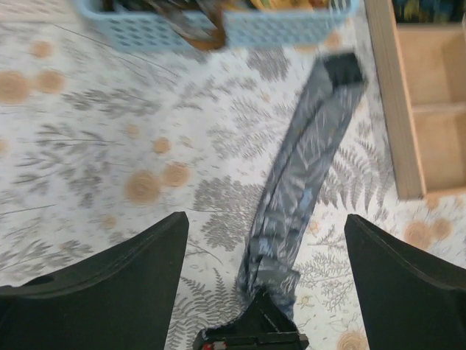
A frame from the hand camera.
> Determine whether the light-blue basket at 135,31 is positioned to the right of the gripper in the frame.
no
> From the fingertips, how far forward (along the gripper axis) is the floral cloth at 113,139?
18.9 cm ahead.
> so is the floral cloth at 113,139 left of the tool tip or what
yes
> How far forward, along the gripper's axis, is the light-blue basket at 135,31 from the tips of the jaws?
That'd be 24.8 cm.
